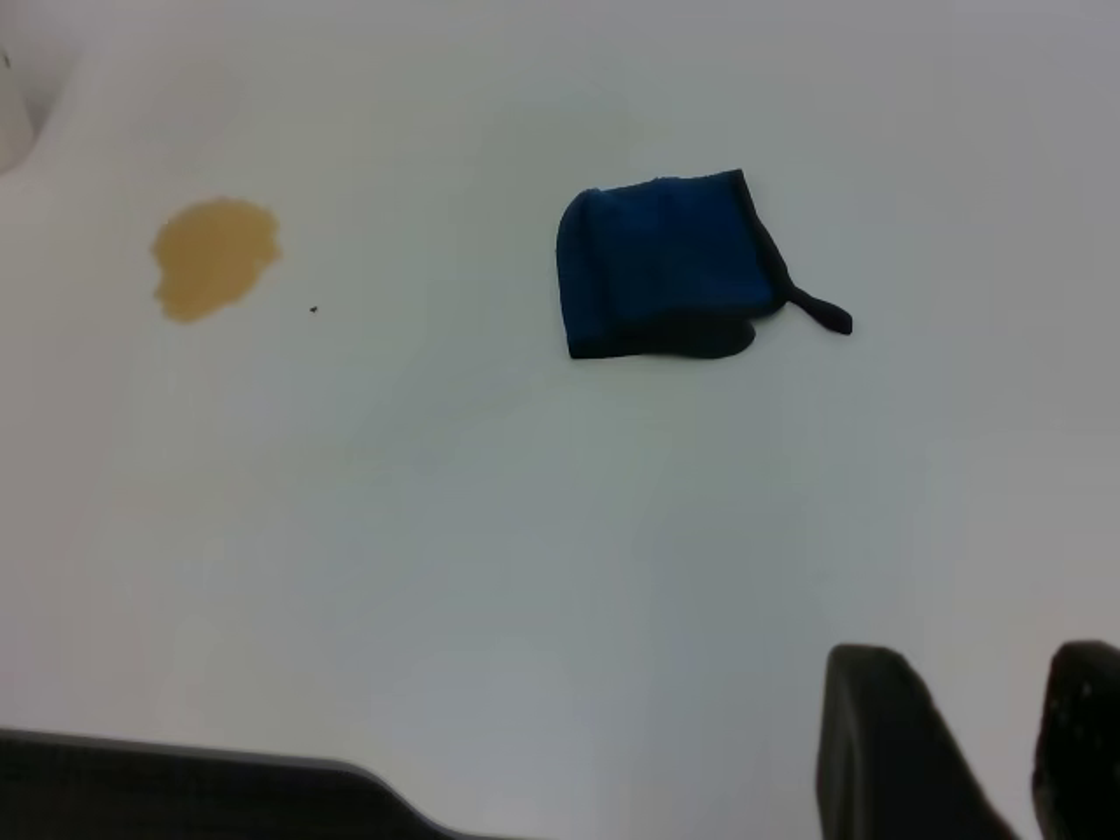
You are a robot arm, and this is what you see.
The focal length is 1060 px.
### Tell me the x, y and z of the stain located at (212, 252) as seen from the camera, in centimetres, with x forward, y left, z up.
(62.0, 19.6, 10.2)

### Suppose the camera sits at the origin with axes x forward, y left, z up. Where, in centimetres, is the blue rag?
(59.8, -6.8, 9.3)

